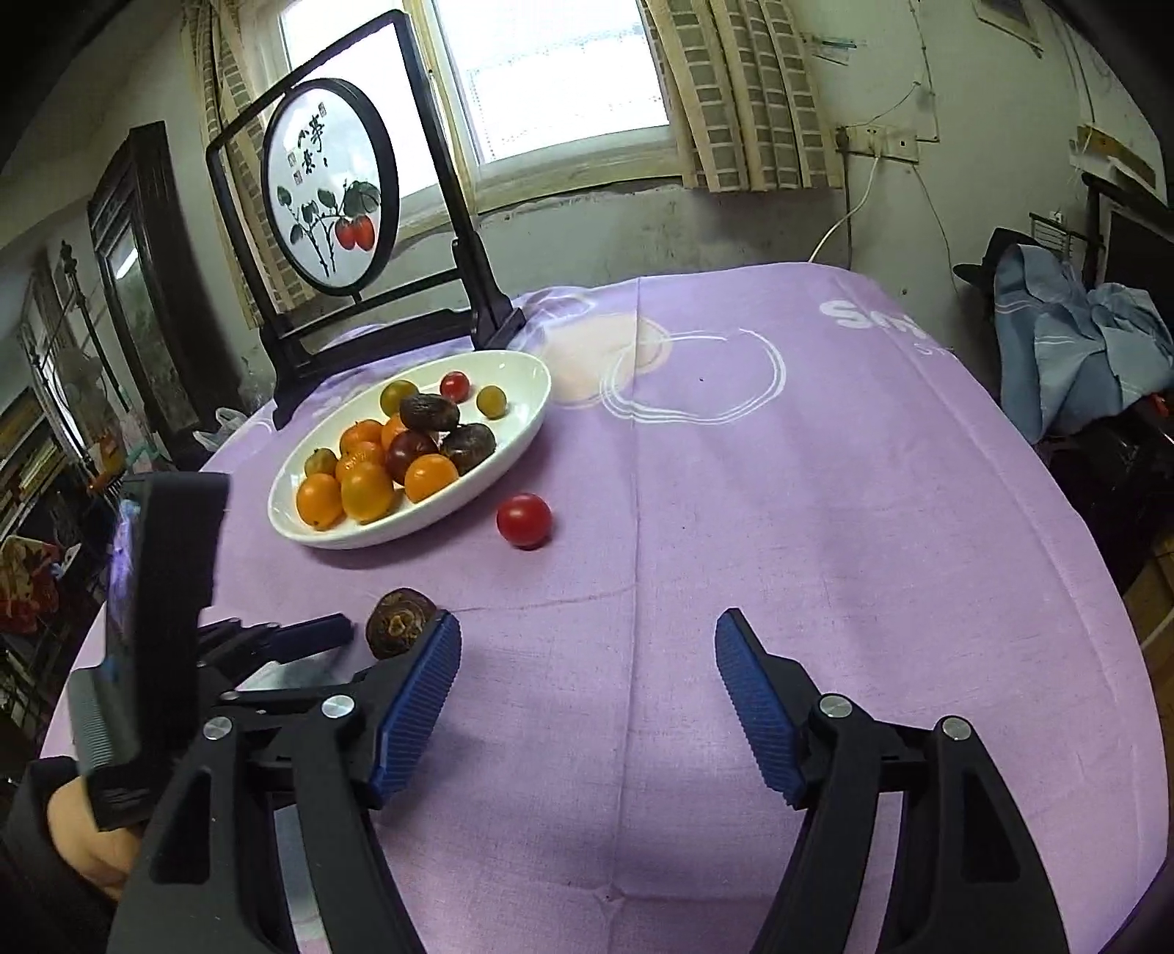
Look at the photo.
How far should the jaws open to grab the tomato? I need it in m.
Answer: 0.031 m
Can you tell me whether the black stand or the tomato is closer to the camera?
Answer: the tomato
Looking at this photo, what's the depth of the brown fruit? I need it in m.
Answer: 0.202 m
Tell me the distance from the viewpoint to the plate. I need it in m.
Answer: 0.371 m
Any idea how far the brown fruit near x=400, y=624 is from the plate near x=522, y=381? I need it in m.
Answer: 0.236 m
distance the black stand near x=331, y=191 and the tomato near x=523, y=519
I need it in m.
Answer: 0.463 m
